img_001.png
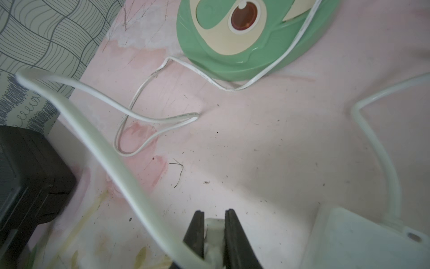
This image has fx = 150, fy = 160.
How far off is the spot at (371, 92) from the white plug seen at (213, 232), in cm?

About 18.2 cm.

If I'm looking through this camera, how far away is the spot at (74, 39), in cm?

About 33.1 cm.

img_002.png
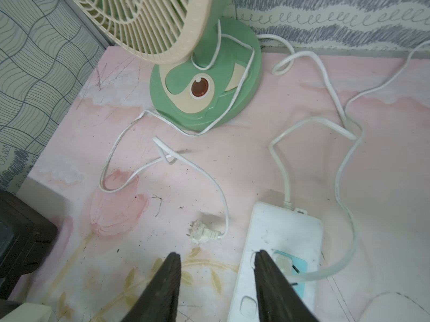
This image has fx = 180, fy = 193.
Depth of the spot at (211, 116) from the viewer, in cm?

About 28.8 cm.

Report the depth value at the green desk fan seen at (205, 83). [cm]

About 29.7 cm.

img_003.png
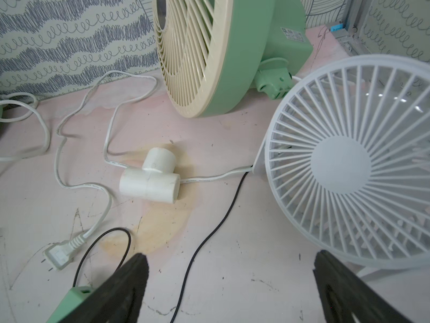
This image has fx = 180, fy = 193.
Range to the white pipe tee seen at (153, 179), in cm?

About 20.7 cm.

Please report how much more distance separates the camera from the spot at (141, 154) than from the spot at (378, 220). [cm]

About 18.1 cm.

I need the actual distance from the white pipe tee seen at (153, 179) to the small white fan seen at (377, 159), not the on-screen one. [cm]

About 19.7 cm.

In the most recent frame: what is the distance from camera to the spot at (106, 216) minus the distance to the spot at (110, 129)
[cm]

About -5.2 cm.

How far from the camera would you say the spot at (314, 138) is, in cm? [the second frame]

About 26.0 cm.

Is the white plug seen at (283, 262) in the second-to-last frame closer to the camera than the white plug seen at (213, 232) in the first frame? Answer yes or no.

No.

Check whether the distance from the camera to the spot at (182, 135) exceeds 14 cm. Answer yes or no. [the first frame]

Yes.

